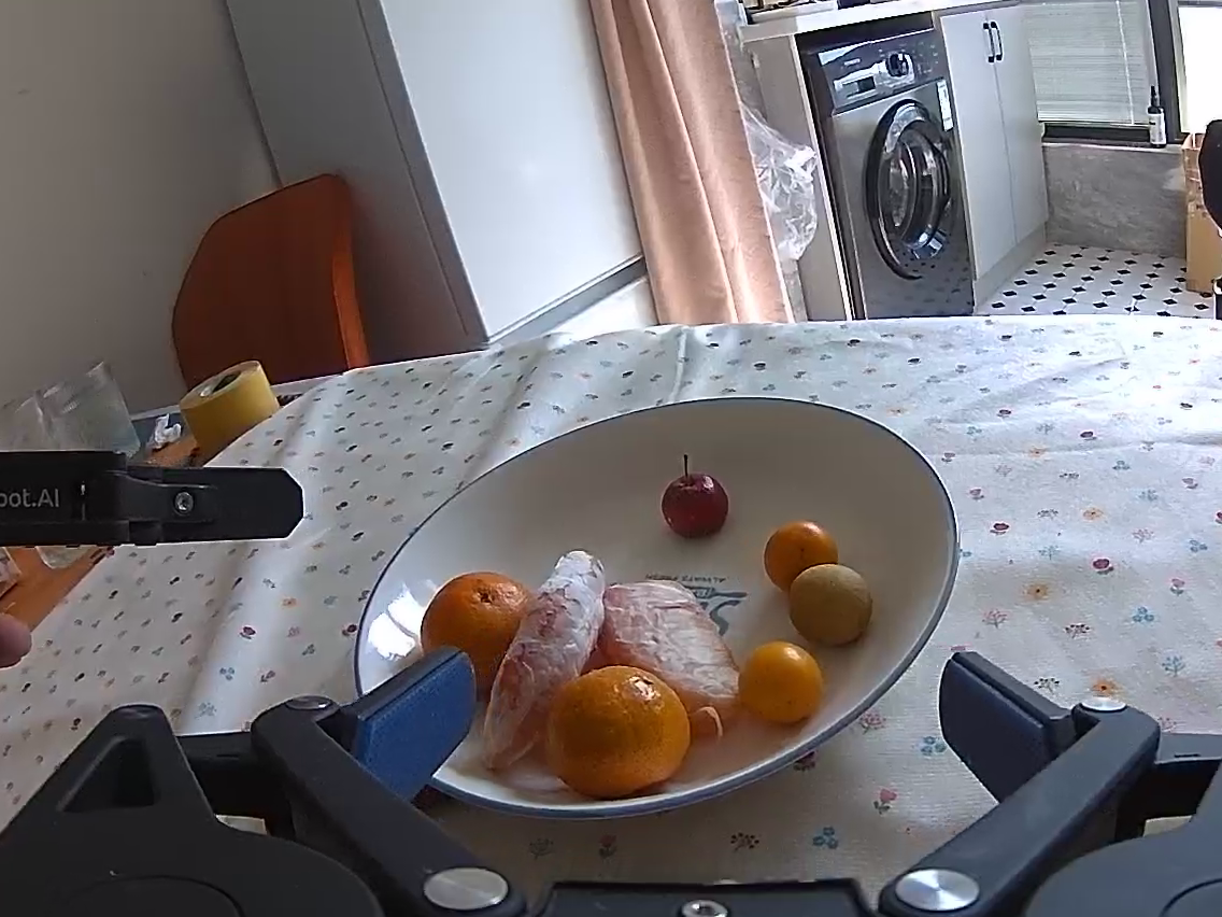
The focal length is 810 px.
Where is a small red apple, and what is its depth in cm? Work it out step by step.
Position in the image: (694, 504)
Edge pixels: (678, 536), (711, 476)
Size in the image = √((711 − 678)² + (536 − 476)²) = 68 px
Physical size ≈ 2.8 cm
Depth = focal length × physical size / size in the image = 810 × 2.8 / 68 = 33.4 cm
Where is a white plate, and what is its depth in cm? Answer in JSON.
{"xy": [928, 498], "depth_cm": 26.2}
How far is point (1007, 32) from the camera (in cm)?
214.0
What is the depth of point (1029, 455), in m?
0.328
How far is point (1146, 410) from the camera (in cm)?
33.2
